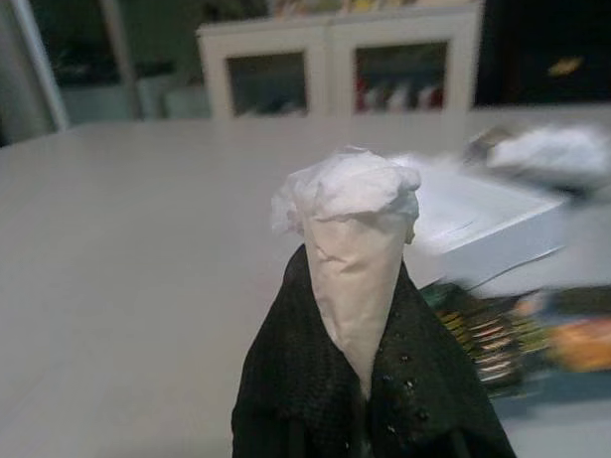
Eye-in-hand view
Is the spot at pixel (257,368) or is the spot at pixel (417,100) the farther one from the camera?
spot at pixel (417,100)
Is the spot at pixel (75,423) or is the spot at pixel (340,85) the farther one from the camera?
spot at pixel (340,85)
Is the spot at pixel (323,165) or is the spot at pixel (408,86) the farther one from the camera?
spot at pixel (408,86)
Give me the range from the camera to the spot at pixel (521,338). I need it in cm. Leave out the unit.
14.9
